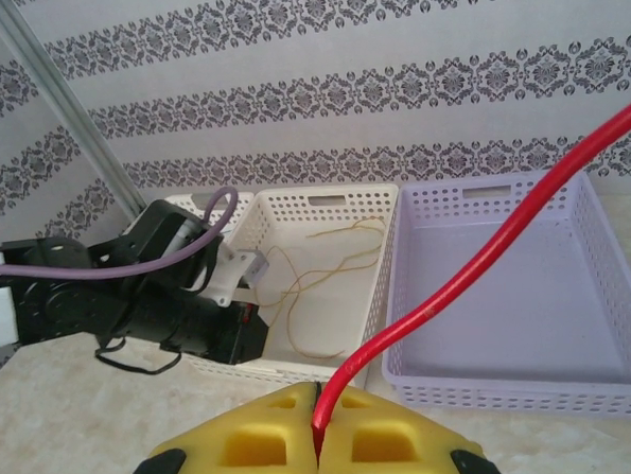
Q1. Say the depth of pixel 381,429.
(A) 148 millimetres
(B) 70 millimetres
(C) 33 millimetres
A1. B

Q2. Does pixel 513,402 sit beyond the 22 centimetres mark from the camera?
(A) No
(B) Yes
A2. B

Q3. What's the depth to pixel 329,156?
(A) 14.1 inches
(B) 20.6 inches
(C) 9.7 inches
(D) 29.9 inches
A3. D

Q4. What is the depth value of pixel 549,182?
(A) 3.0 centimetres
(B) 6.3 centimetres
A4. B

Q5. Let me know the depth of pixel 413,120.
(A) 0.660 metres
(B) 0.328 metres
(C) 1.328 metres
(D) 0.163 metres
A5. A

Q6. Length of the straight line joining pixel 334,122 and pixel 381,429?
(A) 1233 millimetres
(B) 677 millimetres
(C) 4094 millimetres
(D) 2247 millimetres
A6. B

